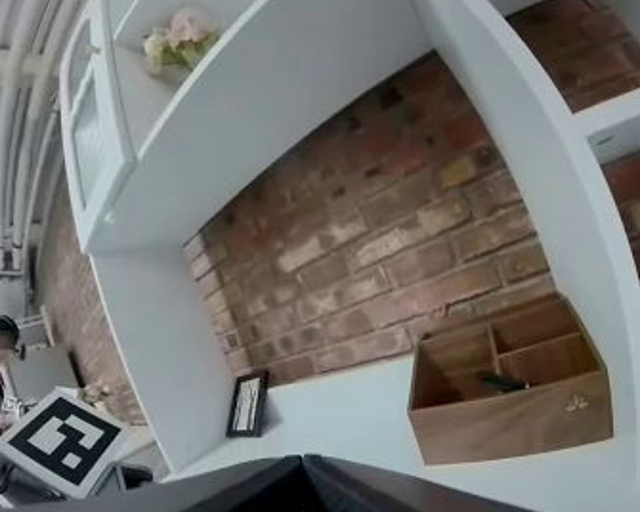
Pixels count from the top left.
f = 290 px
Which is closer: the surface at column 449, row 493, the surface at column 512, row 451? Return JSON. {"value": "surface at column 449, row 493"}
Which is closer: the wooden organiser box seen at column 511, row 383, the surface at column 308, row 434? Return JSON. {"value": "wooden organiser box seen at column 511, row 383"}
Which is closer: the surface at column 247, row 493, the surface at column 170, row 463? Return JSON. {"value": "surface at column 247, row 493"}
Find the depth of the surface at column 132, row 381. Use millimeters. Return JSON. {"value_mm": 476}
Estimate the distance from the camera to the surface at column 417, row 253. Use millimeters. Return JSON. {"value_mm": 499}
